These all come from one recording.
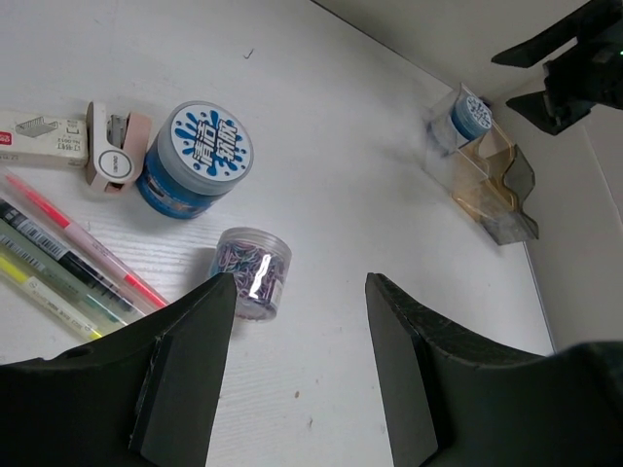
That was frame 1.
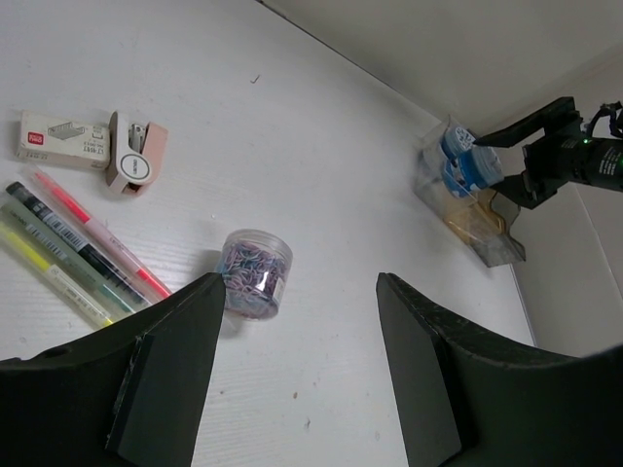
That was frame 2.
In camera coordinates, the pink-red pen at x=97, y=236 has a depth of 26 centimetres.
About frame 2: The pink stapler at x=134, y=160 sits 28 centimetres from the camera.
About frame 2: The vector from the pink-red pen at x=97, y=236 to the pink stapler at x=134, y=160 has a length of 6 centimetres.
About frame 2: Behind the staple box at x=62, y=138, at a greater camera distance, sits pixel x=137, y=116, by 6 centimetres.
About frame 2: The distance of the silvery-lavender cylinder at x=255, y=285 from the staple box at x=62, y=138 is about 17 centimetres.
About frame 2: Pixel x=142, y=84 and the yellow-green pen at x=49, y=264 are 18 centimetres apart.
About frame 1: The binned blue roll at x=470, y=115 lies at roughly 56 centimetres from the camera.
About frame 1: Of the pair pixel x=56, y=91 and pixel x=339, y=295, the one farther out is pixel x=339, y=295.
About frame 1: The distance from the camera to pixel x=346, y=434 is 34 centimetres.
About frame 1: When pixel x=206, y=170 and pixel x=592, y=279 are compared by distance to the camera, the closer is pixel x=206, y=170.
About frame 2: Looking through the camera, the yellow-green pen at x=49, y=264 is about 24 centimetres away.
